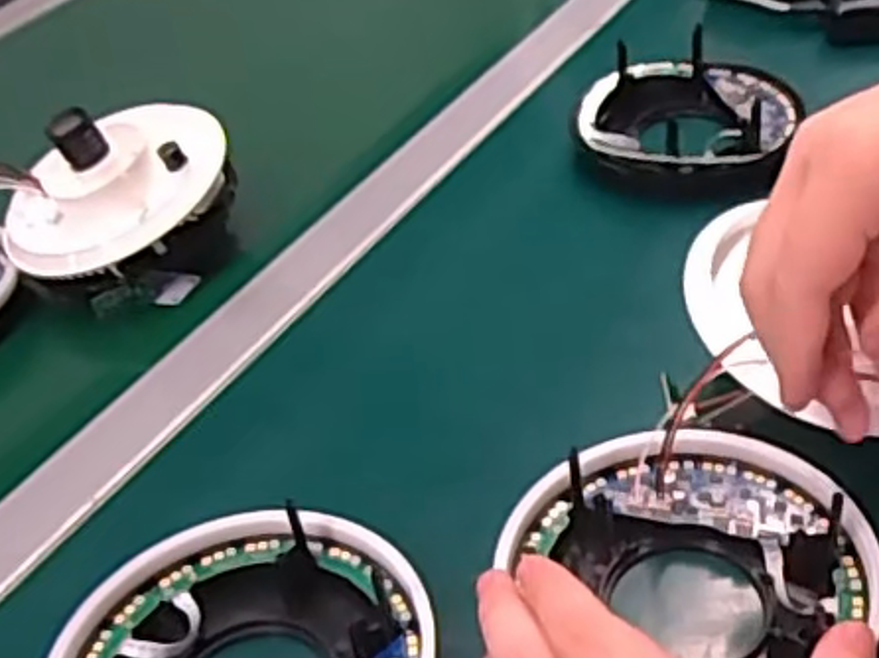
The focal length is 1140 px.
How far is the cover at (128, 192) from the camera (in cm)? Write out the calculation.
Opposite edges: (11, 196), (221, 195)
Real span ~ 10.9 cm
Span in the image = sqrt((221 - 11)**2 + (196 - 195)**2) = 210 px
Depth = focal length * real span / span in the image = 1140 * 10.9 / 210 = 59.2 cm
